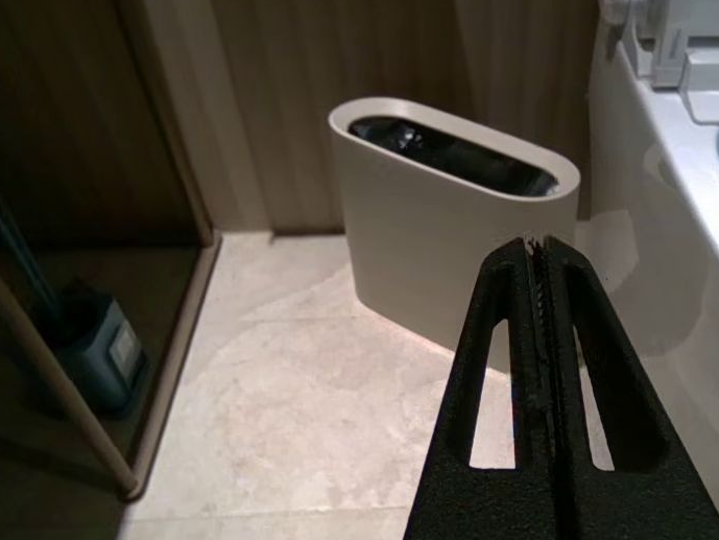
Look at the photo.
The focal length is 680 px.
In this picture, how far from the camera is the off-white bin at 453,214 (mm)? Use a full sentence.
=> The z-distance from the camera to the off-white bin at 453,214 is 785 mm.
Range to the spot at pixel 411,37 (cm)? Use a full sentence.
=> The spot at pixel 411,37 is at a depth of 93.6 cm.
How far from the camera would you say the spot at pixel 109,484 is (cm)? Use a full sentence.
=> The distance from the camera to the spot at pixel 109,484 is 90.7 cm.
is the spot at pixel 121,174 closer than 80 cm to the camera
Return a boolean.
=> False
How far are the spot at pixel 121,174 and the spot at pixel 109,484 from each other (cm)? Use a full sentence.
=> A string stretched from the spot at pixel 121,174 to the spot at pixel 109,484 would measure 48.9 cm.
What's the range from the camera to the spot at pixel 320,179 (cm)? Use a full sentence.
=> Looking through the camera, the spot at pixel 320,179 is about 112.7 cm away.
